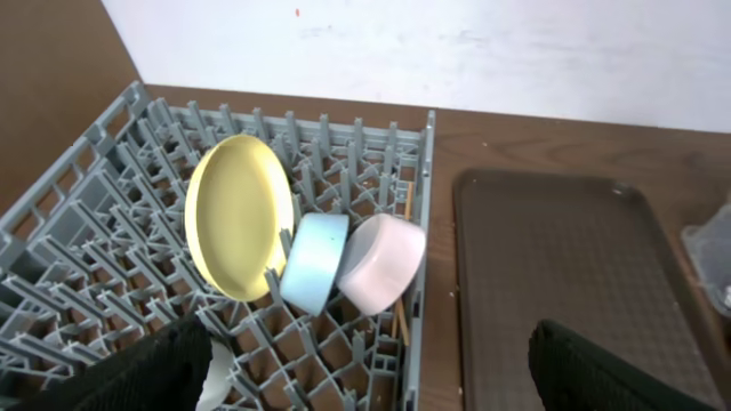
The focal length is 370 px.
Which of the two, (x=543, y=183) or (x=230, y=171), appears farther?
(x=543, y=183)

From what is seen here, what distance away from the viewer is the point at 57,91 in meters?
0.572

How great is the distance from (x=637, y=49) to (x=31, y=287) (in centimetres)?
91.6

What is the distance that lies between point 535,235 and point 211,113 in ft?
1.864

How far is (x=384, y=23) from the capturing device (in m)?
0.614

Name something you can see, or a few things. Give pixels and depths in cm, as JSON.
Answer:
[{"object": "chopstick", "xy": [403, 328], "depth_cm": 36.6}]

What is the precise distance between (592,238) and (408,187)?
0.911 ft

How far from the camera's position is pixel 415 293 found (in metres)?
0.379

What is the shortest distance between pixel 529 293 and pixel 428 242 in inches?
5.79

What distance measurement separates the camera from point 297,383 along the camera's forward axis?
384mm

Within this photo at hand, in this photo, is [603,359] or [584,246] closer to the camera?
[603,359]

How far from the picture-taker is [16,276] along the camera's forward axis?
1.413ft

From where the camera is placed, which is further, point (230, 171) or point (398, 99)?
point (398, 99)

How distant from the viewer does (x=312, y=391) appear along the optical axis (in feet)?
1.297

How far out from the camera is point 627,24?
0.568 meters

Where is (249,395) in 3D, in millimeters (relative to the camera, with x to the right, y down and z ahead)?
(-123, 196, 380)

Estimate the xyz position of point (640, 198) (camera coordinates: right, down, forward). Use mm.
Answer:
(425, -12, 575)

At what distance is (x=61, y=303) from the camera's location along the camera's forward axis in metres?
0.442
